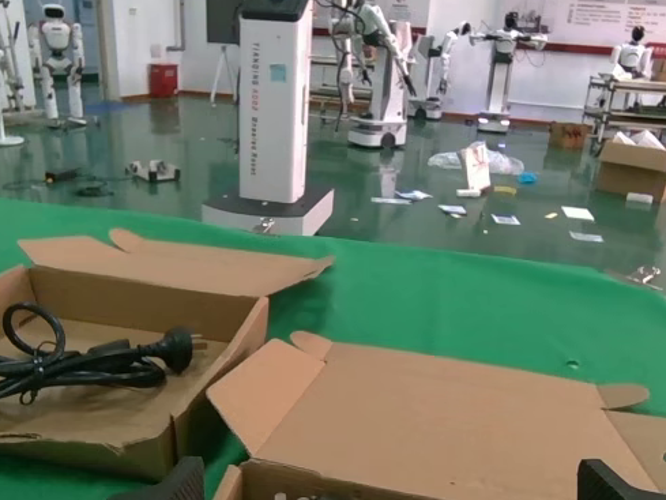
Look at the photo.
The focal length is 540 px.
From where the picture was taken, the spot at 463,241 is about 3.2 m away.
The real-world distance between the spot at 559,172 and the spot at 313,398 is approximately 5.2 m.
Relative to the camera, the spot at 559,172 sits at a depth of 5.1 m.
The spot at 346,450 is at a depth of 0.3 m.
The spot at 313,398 sits 0.4 m from the camera.
